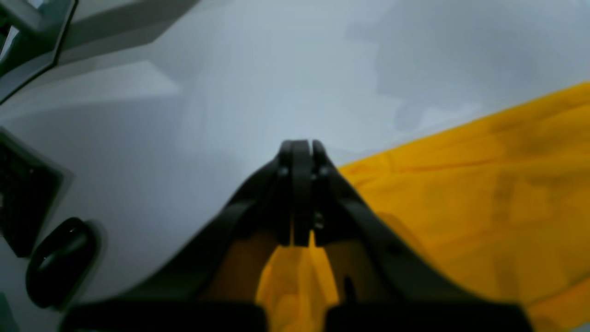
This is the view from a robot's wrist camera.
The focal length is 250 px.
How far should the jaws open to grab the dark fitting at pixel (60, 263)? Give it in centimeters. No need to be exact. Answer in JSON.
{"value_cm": 7}
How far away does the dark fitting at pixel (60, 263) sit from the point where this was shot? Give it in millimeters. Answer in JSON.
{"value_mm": 280}
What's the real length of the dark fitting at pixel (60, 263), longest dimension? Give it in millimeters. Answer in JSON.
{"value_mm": 108}
